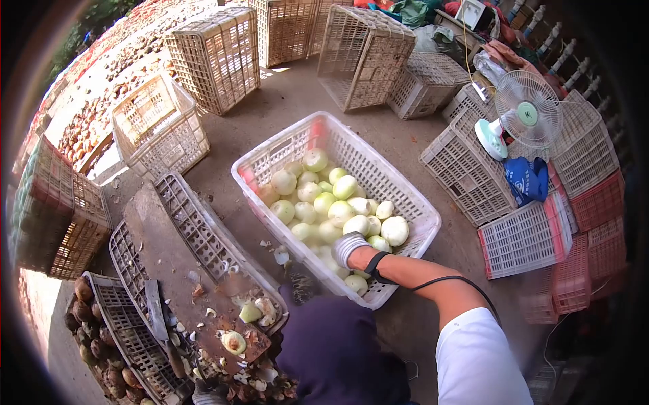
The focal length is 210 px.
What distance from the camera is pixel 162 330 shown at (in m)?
0.318

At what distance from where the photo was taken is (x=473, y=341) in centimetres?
16.4

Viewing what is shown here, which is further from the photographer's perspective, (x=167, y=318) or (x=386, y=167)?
(x=386, y=167)

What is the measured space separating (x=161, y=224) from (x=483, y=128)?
4.098ft

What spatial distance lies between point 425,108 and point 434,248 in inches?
31.81

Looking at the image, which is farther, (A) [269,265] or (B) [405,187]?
(A) [269,265]

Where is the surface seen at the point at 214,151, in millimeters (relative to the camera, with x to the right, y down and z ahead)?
(-487, -279, 819)

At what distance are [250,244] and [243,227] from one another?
0.074 meters

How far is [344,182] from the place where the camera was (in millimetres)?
634

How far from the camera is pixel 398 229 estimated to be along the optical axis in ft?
1.991

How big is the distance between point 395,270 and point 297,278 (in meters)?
0.368

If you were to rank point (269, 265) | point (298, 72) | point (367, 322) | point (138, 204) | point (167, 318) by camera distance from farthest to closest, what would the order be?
point (298, 72) → point (269, 265) → point (138, 204) → point (167, 318) → point (367, 322)

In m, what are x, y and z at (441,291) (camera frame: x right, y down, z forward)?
(0.187, 0.124, 0.274)

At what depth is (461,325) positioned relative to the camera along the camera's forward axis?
200 mm

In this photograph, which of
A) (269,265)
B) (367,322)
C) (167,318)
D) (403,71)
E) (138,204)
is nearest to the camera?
(367,322)

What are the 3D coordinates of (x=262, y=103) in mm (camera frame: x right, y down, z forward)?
(-322, -588, 963)

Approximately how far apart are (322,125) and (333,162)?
5.49 inches

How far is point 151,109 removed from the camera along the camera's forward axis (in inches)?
28.51

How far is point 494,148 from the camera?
2.195 ft

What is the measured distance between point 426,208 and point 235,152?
2.590ft

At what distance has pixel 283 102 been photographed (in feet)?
3.199

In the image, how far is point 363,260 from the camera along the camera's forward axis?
0.480 meters

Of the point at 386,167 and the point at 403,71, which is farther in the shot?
the point at 403,71
